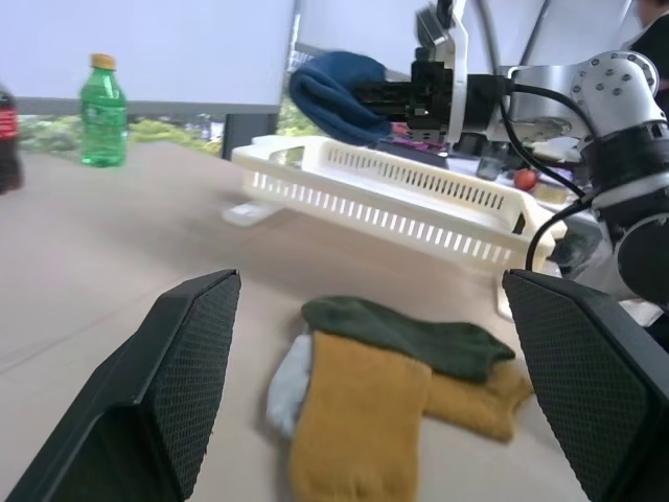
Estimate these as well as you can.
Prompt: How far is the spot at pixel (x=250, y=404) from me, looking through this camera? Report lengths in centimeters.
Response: 26.1 cm.

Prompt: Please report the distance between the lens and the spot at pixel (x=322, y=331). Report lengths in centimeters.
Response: 31.1 cm.

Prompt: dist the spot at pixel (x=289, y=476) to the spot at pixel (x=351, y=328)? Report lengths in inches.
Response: 4.6 in.

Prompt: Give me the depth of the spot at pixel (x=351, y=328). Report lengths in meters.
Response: 0.313 m.

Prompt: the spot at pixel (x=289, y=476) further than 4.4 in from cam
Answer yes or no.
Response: Yes.

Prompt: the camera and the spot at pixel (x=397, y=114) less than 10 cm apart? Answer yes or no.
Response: No.

